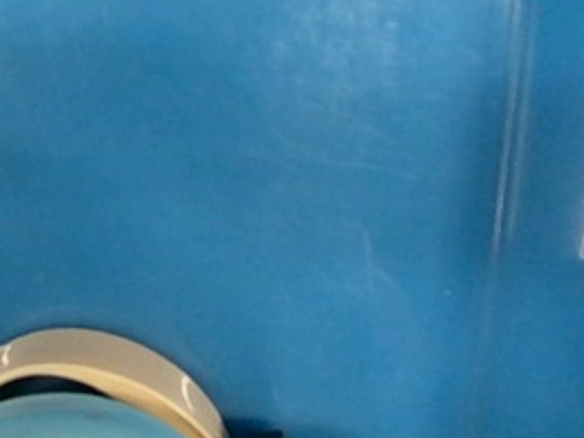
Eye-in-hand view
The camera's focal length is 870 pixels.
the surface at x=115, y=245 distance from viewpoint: 14.9 cm
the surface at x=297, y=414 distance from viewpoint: 16.0 cm
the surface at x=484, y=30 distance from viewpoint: 14.7 cm
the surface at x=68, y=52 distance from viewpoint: 14.0 cm
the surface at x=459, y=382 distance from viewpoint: 16.1 cm
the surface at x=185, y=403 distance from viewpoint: 14.6 cm
